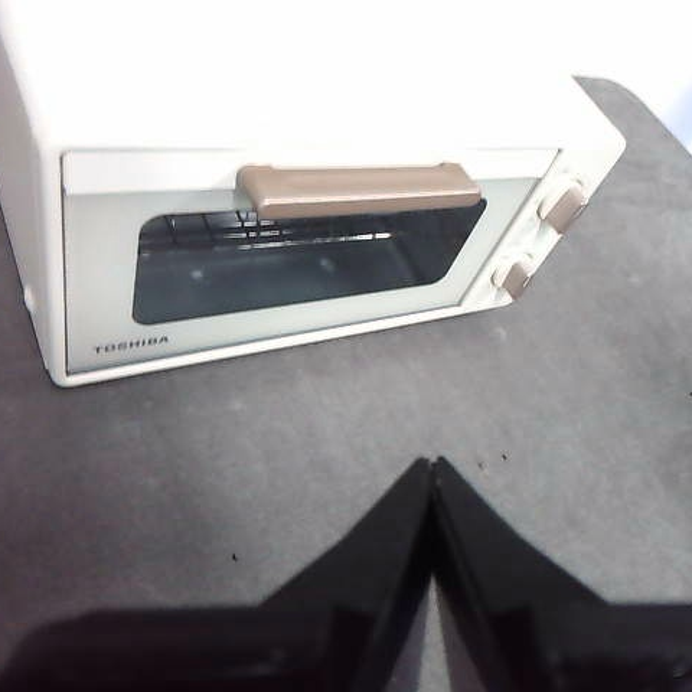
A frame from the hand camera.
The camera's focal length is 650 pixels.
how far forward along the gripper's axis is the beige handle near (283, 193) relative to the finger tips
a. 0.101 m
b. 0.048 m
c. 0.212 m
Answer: c
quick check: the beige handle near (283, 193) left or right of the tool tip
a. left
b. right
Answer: a
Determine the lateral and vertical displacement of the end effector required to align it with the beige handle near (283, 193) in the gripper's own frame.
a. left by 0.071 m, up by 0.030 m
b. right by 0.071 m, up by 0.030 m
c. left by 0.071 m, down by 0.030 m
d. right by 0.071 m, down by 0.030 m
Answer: a
